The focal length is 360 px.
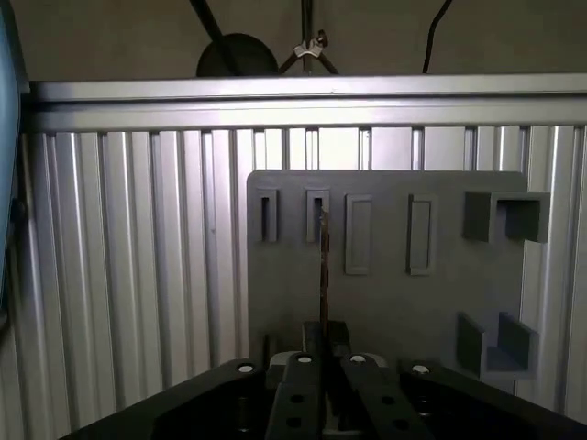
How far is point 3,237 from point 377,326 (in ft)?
0.90

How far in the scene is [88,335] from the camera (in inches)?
11.37

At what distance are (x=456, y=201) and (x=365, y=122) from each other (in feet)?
0.29

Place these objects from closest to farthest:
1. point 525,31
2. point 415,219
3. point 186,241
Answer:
point 415,219
point 186,241
point 525,31

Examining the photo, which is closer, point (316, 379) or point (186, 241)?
point (316, 379)

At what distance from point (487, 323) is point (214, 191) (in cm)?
23.1

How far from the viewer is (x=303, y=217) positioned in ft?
0.87

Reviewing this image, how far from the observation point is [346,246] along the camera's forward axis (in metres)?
0.26

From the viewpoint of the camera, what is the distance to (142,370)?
29.2 centimetres

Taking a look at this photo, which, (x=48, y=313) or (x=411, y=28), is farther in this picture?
(x=411, y=28)

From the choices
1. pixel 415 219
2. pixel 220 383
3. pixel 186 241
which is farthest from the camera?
pixel 186 241

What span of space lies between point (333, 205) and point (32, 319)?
0.840 feet

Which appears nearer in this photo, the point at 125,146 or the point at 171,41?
the point at 125,146

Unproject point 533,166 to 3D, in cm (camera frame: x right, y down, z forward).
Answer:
(17.9, -4.3, 26.8)

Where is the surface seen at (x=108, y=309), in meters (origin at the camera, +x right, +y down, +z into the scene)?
(-0.147, 0.068, 0.285)

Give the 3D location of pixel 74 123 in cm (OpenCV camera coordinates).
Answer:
(-16.5, -7.6, 27.0)

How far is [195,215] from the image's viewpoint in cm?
27.8

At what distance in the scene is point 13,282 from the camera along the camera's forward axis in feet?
0.93

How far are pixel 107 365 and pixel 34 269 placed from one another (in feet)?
0.32

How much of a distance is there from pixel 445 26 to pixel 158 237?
1140 millimetres

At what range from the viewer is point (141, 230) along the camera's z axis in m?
0.28

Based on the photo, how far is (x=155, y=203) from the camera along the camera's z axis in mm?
278

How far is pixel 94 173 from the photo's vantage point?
275mm
